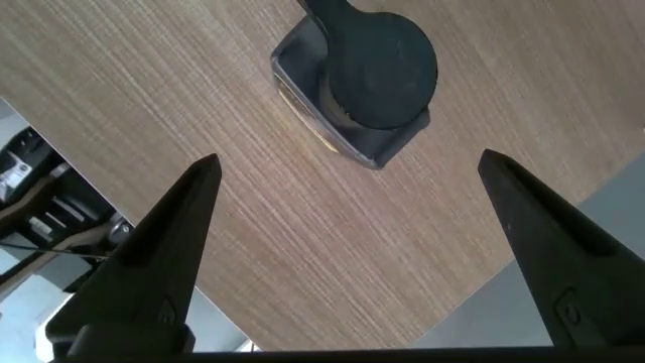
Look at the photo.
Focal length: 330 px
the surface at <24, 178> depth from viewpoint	67.5 centimetres
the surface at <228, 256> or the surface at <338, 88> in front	the surface at <338, 88>
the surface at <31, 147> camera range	68.0 centimetres
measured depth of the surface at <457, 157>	23.5 centimetres
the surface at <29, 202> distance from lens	63.5 centimetres
